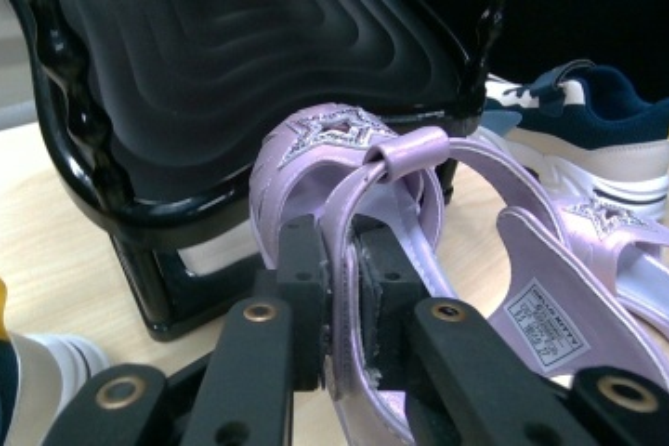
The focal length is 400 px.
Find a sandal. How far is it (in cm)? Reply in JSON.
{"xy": [380, 171], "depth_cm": 9.5}
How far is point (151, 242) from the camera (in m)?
0.187
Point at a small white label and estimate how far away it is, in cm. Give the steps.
Position in the image: (552, 335)
Opposite edges: (523, 292), (567, 359)
Span in pixels = sqrt((567 - 523)**2 + (359 - 292)**2) = 80 px
Physical span ~ 2.4 cm
Depth = focal length * physical span / span in pixels = 400 * 2.4 / 80 = 12.0 cm
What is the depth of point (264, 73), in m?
0.246
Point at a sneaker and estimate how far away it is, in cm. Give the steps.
Position in the image: (590, 136)
Opposite edges: (562, 194), (597, 65)
Span in pixels = sqrt((597 - 562)**2 + (194 - 65)**2) = 134 px
Physical span ~ 11.1 cm
Depth = focal length * physical span / span in pixels = 400 * 11.1 / 134 = 33.1 cm
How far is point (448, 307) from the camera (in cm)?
7.3
